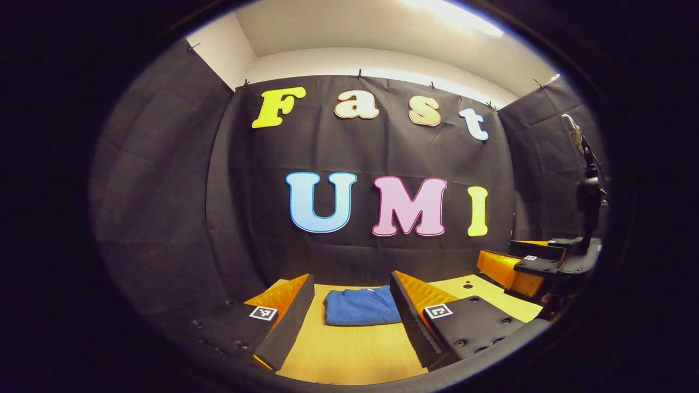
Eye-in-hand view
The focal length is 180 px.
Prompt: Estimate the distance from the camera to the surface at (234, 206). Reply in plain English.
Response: About 73.7 centimeters from the camera.

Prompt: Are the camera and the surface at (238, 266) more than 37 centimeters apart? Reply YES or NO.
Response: YES

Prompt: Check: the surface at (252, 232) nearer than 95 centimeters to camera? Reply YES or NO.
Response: YES

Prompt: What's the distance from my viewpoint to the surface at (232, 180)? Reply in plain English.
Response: Roughly 73.8 centimeters from the viewpoint.

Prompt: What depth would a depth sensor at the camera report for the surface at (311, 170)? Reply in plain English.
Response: It's 75.5 centimeters away.

